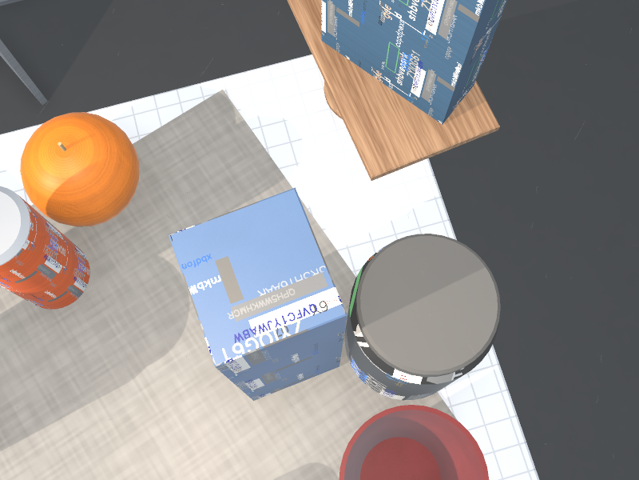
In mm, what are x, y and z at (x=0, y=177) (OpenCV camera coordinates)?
(-254, -50, 620)

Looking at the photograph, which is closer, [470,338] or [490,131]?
[470,338]

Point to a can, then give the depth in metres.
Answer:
[38,257], 0.493 metres

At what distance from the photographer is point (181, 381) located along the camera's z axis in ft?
1.882

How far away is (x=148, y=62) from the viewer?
65.65 inches

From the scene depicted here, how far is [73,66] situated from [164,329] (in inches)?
48.66

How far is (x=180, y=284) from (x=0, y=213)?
15.9 cm

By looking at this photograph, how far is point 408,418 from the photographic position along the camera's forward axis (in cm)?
50.2

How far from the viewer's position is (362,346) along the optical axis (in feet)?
1.497

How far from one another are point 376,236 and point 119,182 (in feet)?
0.646

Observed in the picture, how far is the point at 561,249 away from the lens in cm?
154.9

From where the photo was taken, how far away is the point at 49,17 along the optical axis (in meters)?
1.699

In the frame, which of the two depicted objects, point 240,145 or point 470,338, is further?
point 240,145

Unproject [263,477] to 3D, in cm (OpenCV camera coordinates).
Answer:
(-4.0, 16.8, 55.5)

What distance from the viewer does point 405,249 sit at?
1.484ft

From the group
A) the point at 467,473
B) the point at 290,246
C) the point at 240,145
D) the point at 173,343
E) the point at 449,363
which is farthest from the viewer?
the point at 240,145

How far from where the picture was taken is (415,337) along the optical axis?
438 mm

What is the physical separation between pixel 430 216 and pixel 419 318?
0.182 metres
